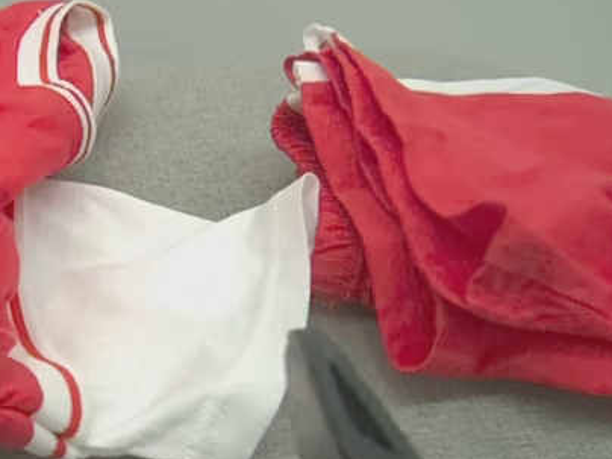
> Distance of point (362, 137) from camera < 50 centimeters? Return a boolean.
true
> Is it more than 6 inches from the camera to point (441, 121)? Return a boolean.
true
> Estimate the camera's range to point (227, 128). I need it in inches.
~14.4 inches
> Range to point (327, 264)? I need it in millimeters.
~244 millimeters
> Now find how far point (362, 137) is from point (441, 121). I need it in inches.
~1.4 inches
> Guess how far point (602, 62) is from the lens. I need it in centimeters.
~91.5 centimeters
